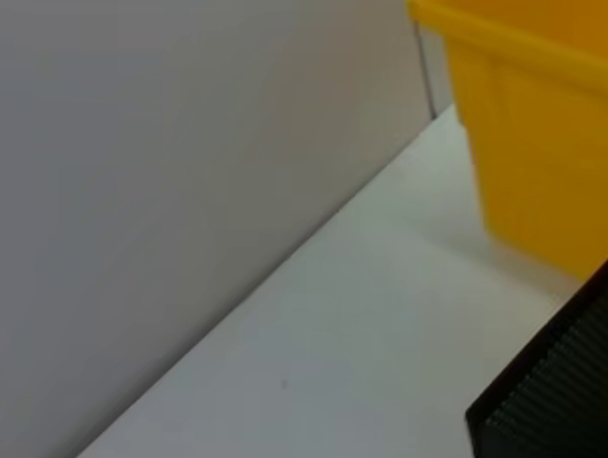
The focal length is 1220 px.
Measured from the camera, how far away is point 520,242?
47.8 centimetres

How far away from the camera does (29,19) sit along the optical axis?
15.03 inches

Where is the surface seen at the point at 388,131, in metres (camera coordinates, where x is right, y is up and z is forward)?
(0.037, 0.043, 0.541)

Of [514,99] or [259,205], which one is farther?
[259,205]

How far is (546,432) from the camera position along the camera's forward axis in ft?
1.057

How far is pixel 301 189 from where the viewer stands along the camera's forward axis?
50.8cm

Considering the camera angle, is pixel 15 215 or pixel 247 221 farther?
pixel 247 221

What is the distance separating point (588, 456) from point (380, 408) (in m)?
0.108

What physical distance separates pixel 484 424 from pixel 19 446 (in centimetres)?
20.3

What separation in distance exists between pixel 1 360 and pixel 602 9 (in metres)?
0.268

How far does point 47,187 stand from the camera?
409 millimetres

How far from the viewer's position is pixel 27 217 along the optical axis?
0.406 metres

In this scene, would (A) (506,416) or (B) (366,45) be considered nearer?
(A) (506,416)

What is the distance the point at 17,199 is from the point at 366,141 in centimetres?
17.7

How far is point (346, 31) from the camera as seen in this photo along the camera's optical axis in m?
0.497

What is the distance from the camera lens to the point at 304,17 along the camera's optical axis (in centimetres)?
47.5

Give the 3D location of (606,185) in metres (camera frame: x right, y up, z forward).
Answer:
(0.103, 0.014, 0.410)

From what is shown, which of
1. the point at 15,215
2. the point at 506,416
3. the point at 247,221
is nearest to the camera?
the point at 506,416

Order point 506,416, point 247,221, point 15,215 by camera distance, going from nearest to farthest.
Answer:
1. point 506,416
2. point 15,215
3. point 247,221

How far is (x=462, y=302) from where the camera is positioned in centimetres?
47.1

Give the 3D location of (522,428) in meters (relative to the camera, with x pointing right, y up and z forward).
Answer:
(0.055, -0.051, 0.312)

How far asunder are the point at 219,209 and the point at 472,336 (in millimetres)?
108

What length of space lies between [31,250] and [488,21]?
0.551 ft
